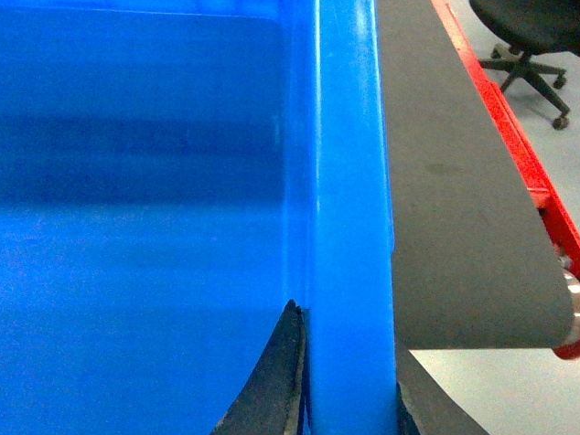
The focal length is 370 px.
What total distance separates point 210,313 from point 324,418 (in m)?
0.161

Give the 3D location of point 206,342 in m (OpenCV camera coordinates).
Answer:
(-0.049, 0.073, 0.212)

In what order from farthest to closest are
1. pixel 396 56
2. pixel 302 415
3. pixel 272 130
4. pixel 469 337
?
pixel 396 56
pixel 469 337
pixel 272 130
pixel 302 415

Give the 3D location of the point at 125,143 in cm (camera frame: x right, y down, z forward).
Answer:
(-11.1, -5.0, 25.1)

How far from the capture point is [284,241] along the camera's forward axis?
0.763ft

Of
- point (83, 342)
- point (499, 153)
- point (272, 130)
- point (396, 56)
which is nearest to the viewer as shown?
point (83, 342)

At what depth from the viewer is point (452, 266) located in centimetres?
36.8

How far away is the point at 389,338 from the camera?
2.70 inches

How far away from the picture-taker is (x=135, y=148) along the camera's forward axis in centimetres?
25.0

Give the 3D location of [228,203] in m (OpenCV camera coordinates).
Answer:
(-0.040, -0.009, 0.239)

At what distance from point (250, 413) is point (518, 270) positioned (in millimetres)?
398

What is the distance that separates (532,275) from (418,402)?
386mm

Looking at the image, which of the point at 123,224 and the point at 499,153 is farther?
the point at 499,153

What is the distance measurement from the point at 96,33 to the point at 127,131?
0.244ft

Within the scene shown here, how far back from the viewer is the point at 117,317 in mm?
215

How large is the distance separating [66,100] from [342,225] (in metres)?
0.263

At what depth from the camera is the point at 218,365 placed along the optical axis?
20.9 centimetres

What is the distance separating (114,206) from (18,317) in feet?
0.273

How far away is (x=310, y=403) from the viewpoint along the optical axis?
0.221 feet

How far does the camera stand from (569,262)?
0.441 meters

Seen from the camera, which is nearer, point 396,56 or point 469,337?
point 469,337

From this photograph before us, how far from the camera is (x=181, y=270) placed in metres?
0.223

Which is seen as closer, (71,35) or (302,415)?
(302,415)
